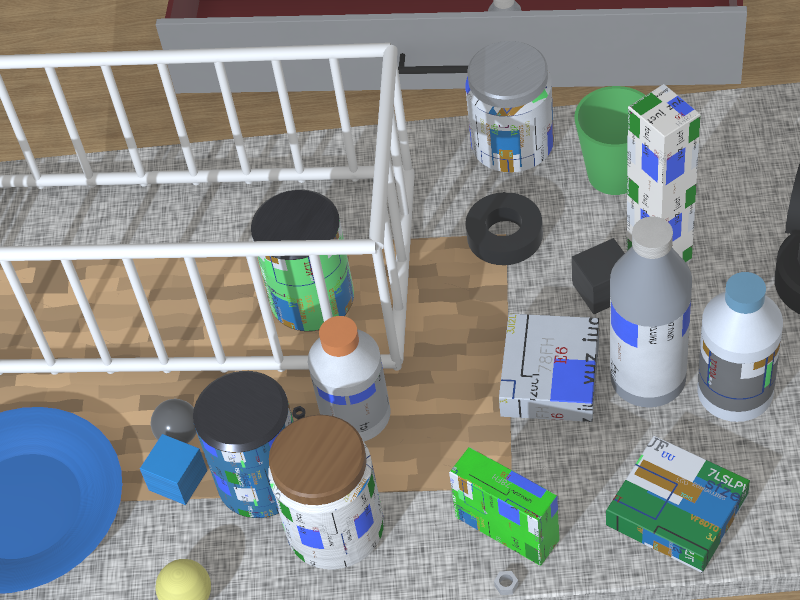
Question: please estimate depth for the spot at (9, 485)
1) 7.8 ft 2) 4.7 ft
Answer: 2) 4.7 ft

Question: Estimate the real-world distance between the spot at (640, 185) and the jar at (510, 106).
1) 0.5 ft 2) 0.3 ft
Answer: 1) 0.5 ft

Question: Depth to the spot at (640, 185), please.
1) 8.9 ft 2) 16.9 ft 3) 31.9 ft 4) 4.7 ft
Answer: 4) 4.7 ft

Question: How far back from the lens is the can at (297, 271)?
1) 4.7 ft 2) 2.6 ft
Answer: 1) 4.7 ft

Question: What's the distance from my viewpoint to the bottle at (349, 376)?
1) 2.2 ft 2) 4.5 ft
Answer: 2) 4.5 ft

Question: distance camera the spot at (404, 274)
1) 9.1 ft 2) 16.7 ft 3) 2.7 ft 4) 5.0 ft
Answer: 4) 5.0 ft

